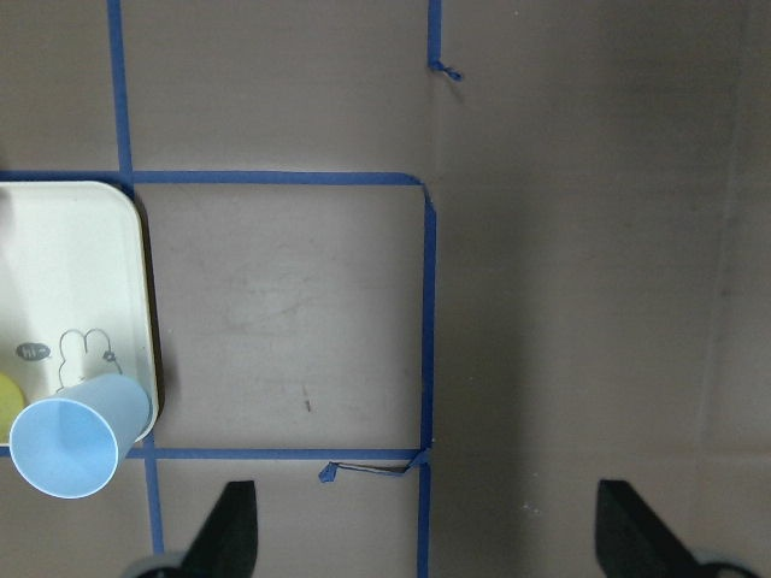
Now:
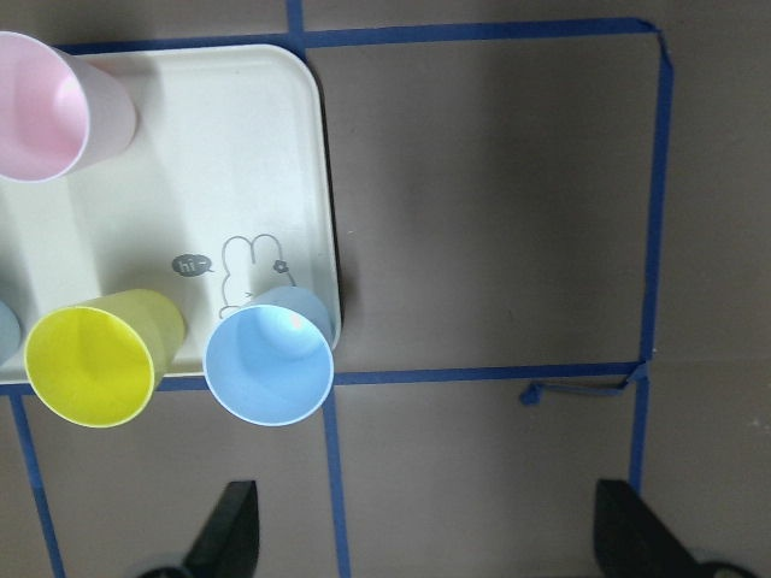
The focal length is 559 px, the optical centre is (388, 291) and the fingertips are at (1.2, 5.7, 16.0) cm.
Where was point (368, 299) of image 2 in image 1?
[185, 386]
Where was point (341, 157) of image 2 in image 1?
[163, 270]
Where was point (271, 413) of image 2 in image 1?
[70, 487]
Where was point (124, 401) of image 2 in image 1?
out of view
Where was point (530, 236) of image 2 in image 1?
[326, 341]
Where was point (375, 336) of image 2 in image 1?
[192, 418]
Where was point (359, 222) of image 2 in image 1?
[178, 322]
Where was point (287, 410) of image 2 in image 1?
[84, 484]
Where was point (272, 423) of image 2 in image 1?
[68, 498]
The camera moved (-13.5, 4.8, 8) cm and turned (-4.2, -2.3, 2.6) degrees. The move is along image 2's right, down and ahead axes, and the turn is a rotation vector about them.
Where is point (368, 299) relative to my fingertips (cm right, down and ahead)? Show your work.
Match in image 1: (185, 386)
Lens distortion: small
With the camera's turn undone = (185, 386) rotated by (4.2, 2.3, -2.6) degrees = (215, 352)
Disparity in x = 215 - 368 = -153 px
Pixels from centre = 215 - 388 = -173 px
Depth = (focal length * move right - pixels from centre * move ahead) / disparity = (559 * (-13.5) - (-173) * 8) / (-153) = (-7546.5 - (-1384)) / (-153) = -6162.5 / (-153) = 40.3 cm
Right of the camera = (x - centre x) * depth / focal length = (368 - 388) * 40.3 / 559 = -1.4 cm
Down from the camera = (y - centre y) * depth / focal length = (299 - 291) * 40.3 / 559 = 0.6 cm
Offset = (right, down, depth) - fingertips = (-1.4, 0.6, 40.3) - (1.2, 5.7, 16.0) = (-2.6, -5.1, 24.3) cm
If I closed now, would that point be between the fingertips? no
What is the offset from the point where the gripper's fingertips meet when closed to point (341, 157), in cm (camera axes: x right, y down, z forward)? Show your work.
Match in image 1: (163, 270)
Lens distortion: small
With the camera's turn undone = (163, 270) rotated by (4.2, 2.3, -2.6) degrees = (186, 239)
Disparity in x = 186 - 341 = -155 px
Pixels from centre = 186 - 388 = -202 px
Depth = (focal length * move right - pixels from centre * move ahead) / disparity = (559 * (-13.5) - (-202) * 8) / (-155) = (-7546.5 - (-1616)) / (-155) = -5930.5 / (-155) = 38.3 cm
Right of the camera = (x - centre x) * depth / focal length = (341 - 388) * 38.3 / 559 = -3.2 cm
Down from the camera = (y - centre y) * depth / focal length = (157 - 291) * 38.3 / 559 = -9.2 cm
Offset = (right, down, depth) - fingertips = (-3.2, -9.2, 38.3) - (1.2, 5.7, 16.0) = (-4.4, -14.9, 22.3) cm
If I closed now, would that point be between the fingertips? no
